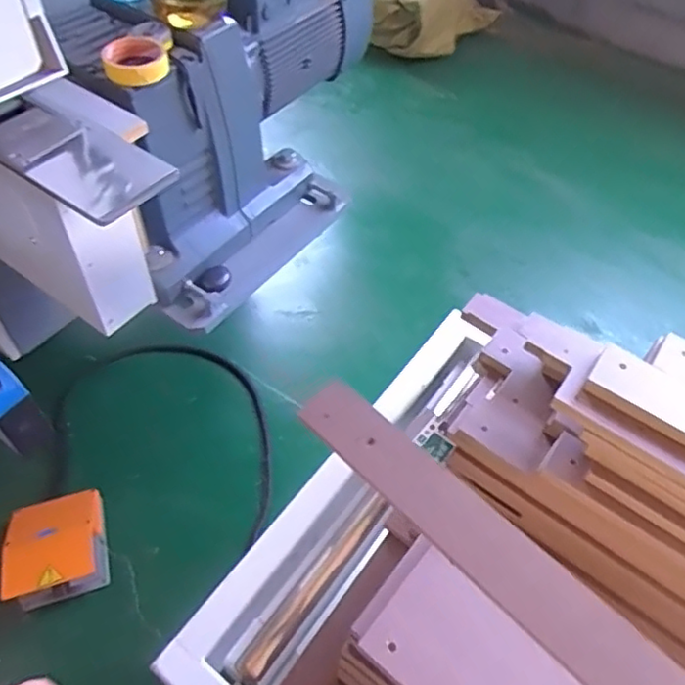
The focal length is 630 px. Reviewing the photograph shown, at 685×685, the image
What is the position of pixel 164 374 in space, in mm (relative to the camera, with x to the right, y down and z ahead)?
(-490, 87, 1739)

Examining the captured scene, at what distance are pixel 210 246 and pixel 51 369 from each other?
2.506 feet

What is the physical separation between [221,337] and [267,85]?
826 mm

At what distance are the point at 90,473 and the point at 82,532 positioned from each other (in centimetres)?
48.1

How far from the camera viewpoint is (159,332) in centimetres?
171.7

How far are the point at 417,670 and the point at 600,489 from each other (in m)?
0.277

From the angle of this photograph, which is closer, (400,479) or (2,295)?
(400,479)

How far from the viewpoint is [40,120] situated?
0.854 meters

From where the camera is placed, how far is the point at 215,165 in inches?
42.69

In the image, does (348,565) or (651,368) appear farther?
(348,565)

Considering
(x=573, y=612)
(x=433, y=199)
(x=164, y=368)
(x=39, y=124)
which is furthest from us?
(x=433, y=199)

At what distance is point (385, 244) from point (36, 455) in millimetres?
1287

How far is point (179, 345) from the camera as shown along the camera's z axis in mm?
1757

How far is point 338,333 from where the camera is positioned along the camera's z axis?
217.5 centimetres

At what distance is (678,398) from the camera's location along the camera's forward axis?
2.097ft

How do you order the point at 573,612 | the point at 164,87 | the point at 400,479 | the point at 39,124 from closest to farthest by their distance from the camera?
the point at 573,612 < the point at 400,479 < the point at 39,124 < the point at 164,87

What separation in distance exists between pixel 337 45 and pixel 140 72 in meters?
0.535

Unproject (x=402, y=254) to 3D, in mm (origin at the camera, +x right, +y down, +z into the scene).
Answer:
(205, -299, 2125)

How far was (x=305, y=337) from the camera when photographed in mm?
1918

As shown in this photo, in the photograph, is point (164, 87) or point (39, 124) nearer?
point (39, 124)

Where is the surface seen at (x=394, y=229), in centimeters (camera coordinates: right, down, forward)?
(17.8, -38.4, 211.0)

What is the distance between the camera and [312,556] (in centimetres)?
87.4

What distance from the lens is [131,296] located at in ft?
3.273
